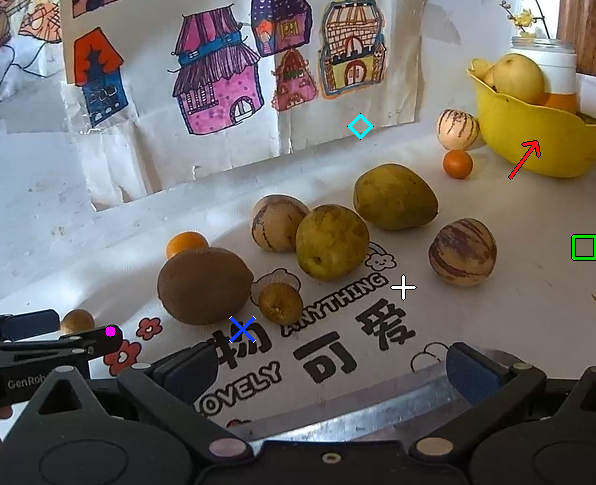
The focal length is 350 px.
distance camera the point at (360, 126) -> 0.377 metres
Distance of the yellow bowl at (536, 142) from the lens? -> 0.304 metres
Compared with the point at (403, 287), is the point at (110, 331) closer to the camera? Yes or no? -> Yes
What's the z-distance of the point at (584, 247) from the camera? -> 0.253 metres
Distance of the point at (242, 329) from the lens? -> 0.236 metres
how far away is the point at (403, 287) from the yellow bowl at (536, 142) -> 0.231 metres
